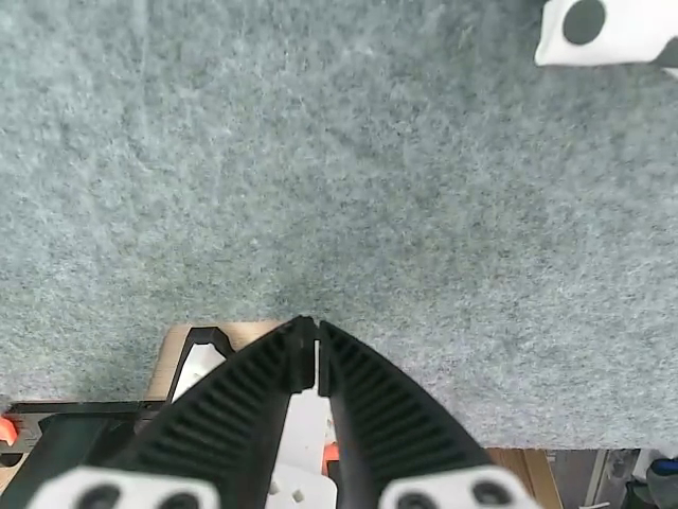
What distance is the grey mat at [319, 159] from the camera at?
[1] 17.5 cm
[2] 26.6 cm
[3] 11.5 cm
[1]
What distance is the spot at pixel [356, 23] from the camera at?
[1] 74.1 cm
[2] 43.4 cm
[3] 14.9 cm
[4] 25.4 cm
[3]
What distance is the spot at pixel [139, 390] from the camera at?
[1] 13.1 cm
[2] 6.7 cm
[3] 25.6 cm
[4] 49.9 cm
[3]
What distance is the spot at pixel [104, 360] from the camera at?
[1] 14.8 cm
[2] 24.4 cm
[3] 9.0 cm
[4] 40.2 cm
[2]
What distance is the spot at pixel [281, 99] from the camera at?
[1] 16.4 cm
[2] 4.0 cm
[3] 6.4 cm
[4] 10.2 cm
[1]
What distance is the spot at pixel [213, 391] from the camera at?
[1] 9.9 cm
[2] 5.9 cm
[1]
